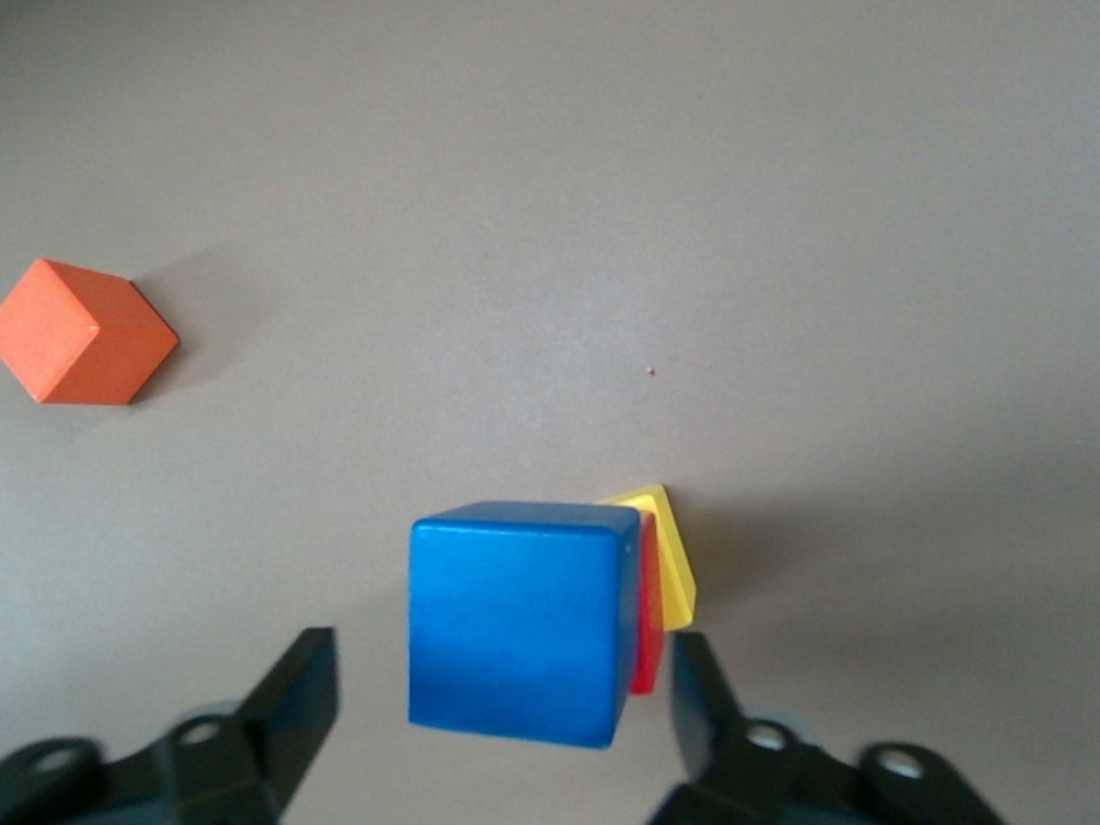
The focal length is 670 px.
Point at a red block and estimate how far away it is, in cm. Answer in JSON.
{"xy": [81, 336], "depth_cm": 30.9}
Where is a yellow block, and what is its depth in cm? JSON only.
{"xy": [678, 593], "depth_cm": 23.5}
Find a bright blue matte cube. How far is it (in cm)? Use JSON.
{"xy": [521, 588], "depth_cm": 13.8}
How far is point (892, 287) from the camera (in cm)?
27.1
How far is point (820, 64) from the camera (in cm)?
28.0
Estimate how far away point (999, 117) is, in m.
0.263
